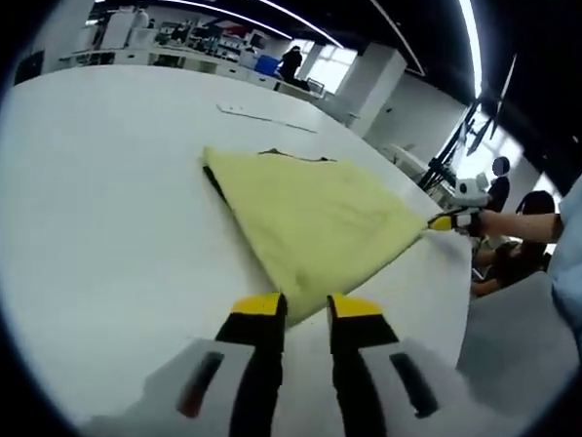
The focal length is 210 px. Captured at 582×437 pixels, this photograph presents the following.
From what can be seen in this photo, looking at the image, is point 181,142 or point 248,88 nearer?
point 181,142

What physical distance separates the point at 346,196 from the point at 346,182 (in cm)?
5.1

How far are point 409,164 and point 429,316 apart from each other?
225.1cm

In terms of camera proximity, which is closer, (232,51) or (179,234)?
(179,234)

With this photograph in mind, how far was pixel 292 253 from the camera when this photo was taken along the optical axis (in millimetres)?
169

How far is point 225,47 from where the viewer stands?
392.9cm

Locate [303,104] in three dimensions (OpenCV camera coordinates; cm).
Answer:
(5.9, -58.5, 94.5)

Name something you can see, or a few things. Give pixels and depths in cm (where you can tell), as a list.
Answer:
- white table [100, 204]
- thin pale strip [261, 117]: 45.0 cm
- folded yellow garment [310, 214]: 22.1 cm

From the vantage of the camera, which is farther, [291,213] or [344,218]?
[344,218]

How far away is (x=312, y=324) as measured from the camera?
132 millimetres

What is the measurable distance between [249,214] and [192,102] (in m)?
0.352

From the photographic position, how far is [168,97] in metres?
0.334

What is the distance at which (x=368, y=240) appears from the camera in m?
0.236

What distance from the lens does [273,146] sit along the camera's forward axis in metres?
0.341

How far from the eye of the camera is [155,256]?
0.384ft

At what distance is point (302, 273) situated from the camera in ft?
0.515

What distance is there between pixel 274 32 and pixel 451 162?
7287mm

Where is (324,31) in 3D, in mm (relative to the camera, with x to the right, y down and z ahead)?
(793, -5021, 3769)
